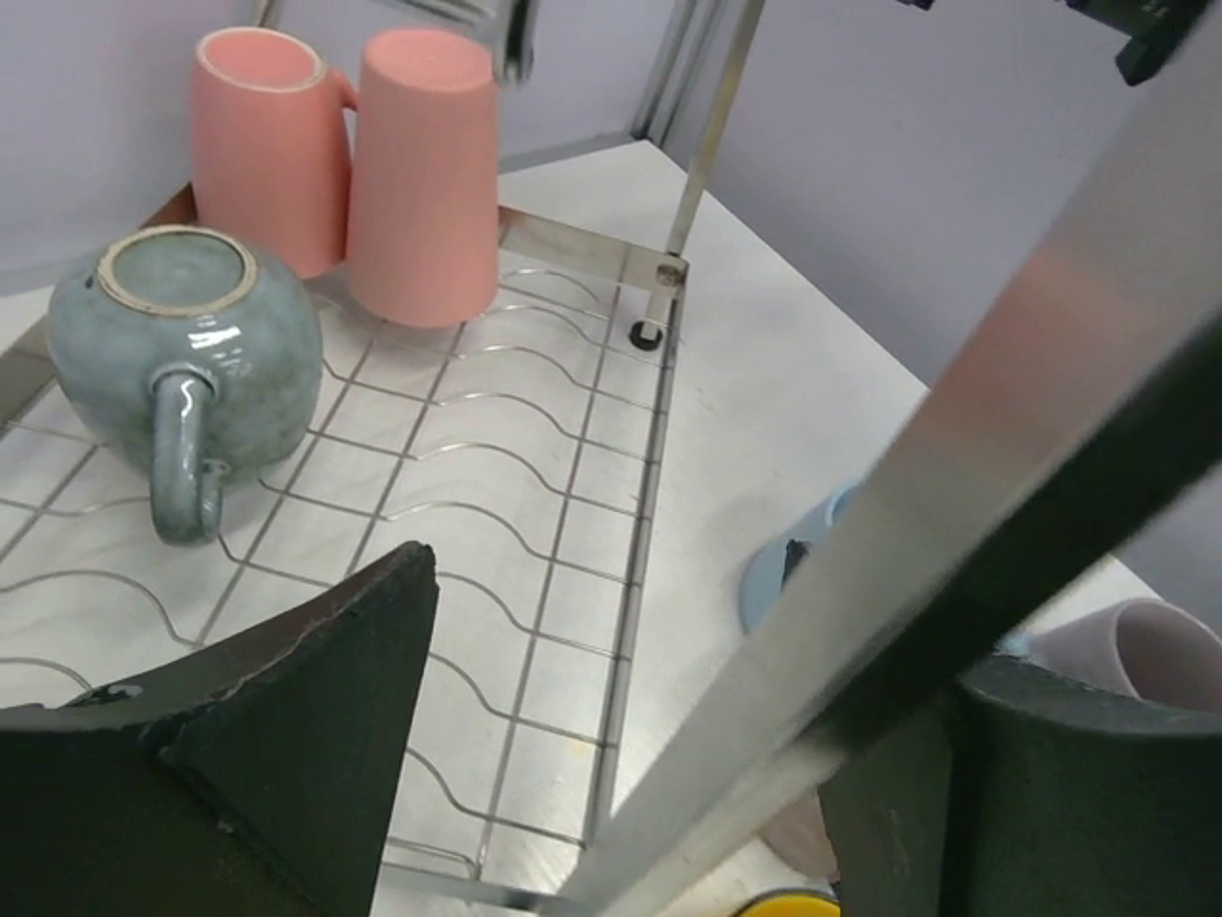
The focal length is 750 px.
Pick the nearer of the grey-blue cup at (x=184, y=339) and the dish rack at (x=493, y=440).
grey-blue cup
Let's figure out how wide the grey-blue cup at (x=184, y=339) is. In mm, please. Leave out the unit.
92
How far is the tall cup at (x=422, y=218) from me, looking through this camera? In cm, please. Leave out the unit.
37.0
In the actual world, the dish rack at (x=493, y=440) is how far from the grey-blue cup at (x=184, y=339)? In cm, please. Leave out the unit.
20.2
